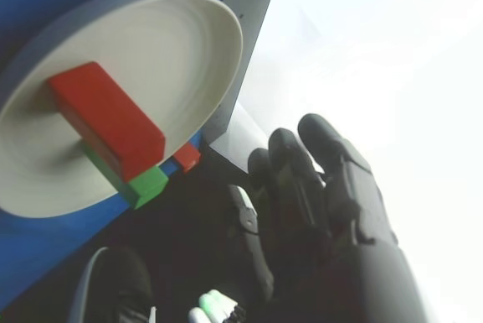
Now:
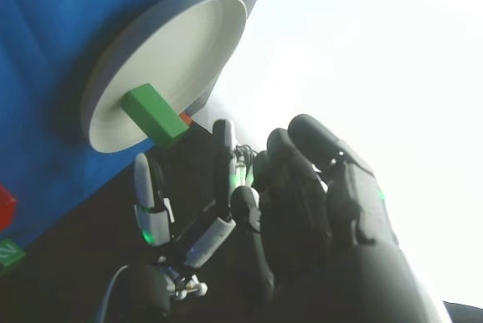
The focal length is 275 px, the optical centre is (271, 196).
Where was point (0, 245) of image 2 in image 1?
out of view
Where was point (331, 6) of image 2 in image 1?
[369, 2]
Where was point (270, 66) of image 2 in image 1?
[295, 84]
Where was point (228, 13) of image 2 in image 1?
[216, 20]
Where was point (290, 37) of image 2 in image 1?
[317, 47]
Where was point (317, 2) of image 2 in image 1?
out of view
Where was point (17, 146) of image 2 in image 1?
out of view
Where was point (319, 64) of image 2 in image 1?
[355, 78]
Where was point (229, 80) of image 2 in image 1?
[249, 101]
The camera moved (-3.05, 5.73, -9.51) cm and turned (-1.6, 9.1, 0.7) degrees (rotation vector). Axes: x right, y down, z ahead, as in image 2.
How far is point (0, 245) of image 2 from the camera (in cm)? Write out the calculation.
Same point in image 1: out of view, so can't triangulate
Estimated depth ≈ 30.9 cm
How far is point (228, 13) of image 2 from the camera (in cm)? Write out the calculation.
Same point in image 1: (216, 20)
Lens distortion: small
Corrected for the turn = (216, 20) rotated by (1.6, -9.1, -0.7) degrees = (165, 1)
Parallax in x = 165 - 228 = -63 px
Pixels from centre = 165 - 271 = -106 px
Depth = (focal length * move right - pixels from centre * move ahead) / parallax = (275 * (-3.05) - (-106) * (-9.51)) / (-63) = (-838.75 - 1008.06) / (-63) = -1846.81 / (-63) = 29.3 cm
